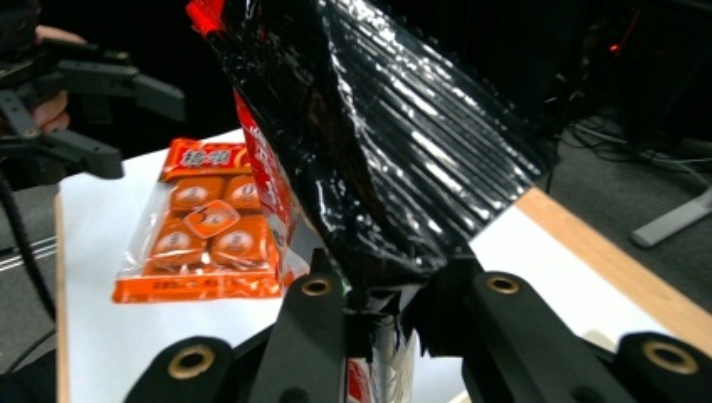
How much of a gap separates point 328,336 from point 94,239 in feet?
1.572

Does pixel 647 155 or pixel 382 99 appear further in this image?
pixel 647 155

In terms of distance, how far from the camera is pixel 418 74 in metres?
0.064

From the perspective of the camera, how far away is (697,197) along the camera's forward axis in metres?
1.452

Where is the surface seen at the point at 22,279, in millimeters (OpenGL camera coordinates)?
(-1064, -251, -1160)

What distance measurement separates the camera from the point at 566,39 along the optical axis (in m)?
1.385

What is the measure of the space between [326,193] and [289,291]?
0.072ft

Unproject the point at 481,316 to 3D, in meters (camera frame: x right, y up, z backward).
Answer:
(0.023, -0.021, -0.066)

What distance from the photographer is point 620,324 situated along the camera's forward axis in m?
0.358

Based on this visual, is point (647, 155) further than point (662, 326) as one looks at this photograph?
Yes

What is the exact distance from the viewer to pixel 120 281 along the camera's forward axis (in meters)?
0.380

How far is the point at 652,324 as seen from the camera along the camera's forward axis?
359 millimetres

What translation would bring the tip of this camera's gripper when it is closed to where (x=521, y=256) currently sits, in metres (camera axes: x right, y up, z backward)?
(0.180, -0.056, -0.302)

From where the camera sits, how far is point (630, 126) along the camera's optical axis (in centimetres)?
161.3

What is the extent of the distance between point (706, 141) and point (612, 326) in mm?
1870

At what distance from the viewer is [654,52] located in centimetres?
148.9

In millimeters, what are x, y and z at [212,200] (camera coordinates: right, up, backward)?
(-175, 1, -446)

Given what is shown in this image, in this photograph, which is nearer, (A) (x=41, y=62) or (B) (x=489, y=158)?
(B) (x=489, y=158)

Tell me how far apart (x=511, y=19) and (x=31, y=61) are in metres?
1.551

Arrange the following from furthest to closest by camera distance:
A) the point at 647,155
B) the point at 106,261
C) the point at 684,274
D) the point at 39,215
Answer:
1. the point at 647,155
2. the point at 39,215
3. the point at 684,274
4. the point at 106,261

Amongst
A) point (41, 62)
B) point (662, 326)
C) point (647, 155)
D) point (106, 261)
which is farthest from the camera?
point (647, 155)

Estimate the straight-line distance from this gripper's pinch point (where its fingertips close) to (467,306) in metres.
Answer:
0.046

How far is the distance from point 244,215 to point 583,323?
1.239 feet

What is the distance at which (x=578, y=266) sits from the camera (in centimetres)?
40.5

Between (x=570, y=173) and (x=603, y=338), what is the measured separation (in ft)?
4.605

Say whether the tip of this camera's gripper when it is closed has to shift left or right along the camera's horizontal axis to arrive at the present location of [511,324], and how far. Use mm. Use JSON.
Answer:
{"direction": "right", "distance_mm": 17}

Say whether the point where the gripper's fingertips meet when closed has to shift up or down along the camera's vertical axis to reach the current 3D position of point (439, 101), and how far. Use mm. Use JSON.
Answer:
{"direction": "up", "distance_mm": 23}
